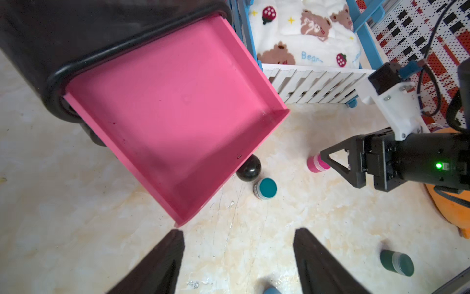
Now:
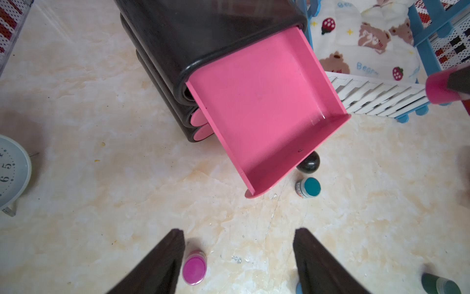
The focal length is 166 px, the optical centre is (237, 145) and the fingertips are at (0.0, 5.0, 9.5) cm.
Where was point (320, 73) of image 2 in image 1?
[253, 67]
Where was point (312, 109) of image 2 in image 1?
[253, 107]
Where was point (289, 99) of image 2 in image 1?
[224, 99]
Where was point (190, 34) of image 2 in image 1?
[53, 31]
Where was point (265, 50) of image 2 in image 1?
[190, 44]
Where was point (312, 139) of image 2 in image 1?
[253, 140]
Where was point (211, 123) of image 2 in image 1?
[109, 144]
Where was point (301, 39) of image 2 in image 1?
[227, 29]
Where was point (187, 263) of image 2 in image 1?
out of view
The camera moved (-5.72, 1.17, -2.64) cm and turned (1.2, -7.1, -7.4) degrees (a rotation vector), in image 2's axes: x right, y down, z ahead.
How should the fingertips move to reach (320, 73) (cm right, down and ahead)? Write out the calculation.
Match in image 1: (253, 67)
Lens distortion: small
With the camera's turn undone = (253, 67) rotated by (-1.2, 7.1, 7.4) degrees = (284, 73)
Disparity in x = 284 - 320 = -36 px
Pixels from centre = 284 - 237 = 47 px
Depth = (focal length * move right - pixels from centre * move ahead) / disparity = (166 * (-5.72) - 47 * (-2.64)) / (-36) = (-949.52 - (-124.08)) / (-36) = -825.44 / (-36) = 22.9 cm
Right of the camera: about 11.4 cm
Down from the camera: about -9.2 cm
From the fingertips = (right, down, depth) - fingertips = (11.4, -9.2, 22.9) - (0.0, 5.0, 9.5) = (11.4, -14.2, 13.4) cm
If I closed now, would that point be between the fingertips? no
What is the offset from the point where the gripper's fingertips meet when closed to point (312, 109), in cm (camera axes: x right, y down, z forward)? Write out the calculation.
Match in image 1: (253, 107)
Lens distortion: small
With the camera's turn undone = (253, 107) rotated by (-1.2, 7.1, 7.4) degrees = (279, 114)
Disparity in x = 279 - 312 = -33 px
Pixels from centre = 279 - 237 = 42 px
Depth = (focal length * move right - pixels from centre * move ahead) / disparity = (166 * (-5.72) - 42 * (-2.64)) / (-33) = (-949.52 - (-110.88)) / (-33) = -838.64 / (-33) = 25.4 cm
Right of the camera: about 11.5 cm
Down from the camera: about -5.1 cm
From the fingertips = (right, down, depth) - fingertips = (11.5, -5.1, 25.4) - (0.0, 5.0, 9.5) = (11.5, -10.1, 15.9) cm
If I closed now, would that point be between the fingertips? no
